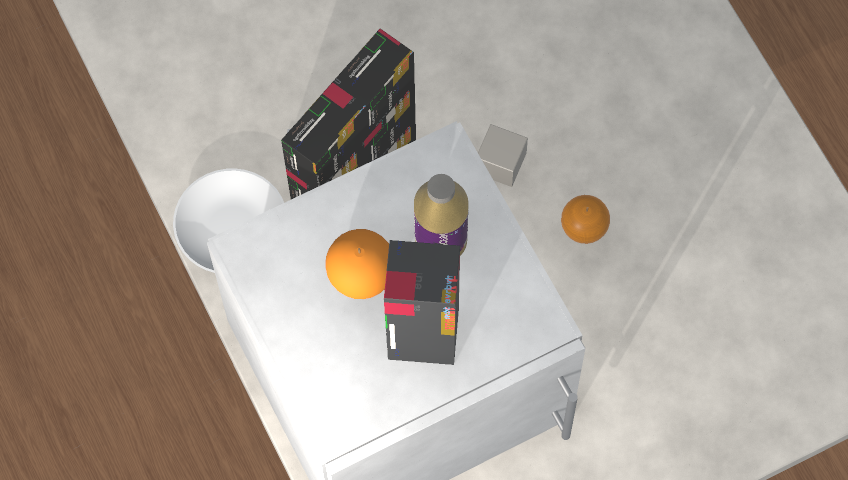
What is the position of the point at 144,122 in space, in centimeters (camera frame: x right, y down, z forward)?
(-36.7, -15.4, 292.0)

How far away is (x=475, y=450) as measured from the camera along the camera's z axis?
8.776 feet

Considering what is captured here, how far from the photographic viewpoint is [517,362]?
2.508m

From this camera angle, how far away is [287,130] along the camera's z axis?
290.7 cm

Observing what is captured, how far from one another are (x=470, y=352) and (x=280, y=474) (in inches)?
47.20

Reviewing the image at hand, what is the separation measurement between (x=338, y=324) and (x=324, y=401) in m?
0.092

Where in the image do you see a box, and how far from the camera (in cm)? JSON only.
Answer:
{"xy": [422, 301], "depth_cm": 232.1}

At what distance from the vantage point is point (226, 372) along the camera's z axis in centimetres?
371.3

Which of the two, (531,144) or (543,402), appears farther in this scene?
(531,144)

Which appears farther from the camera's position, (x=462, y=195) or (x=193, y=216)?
(x=193, y=216)

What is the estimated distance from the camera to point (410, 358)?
2.498 meters

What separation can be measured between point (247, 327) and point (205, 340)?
117.9cm

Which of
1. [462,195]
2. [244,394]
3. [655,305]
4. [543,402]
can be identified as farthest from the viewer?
[244,394]

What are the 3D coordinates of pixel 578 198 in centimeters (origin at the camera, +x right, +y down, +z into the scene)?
(19.6, -5.3, 282.2)

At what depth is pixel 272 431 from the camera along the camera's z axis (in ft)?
9.067

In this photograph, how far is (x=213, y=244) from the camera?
256.2cm

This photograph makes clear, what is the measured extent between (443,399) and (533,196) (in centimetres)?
46.7

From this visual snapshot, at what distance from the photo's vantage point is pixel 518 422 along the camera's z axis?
2658 millimetres
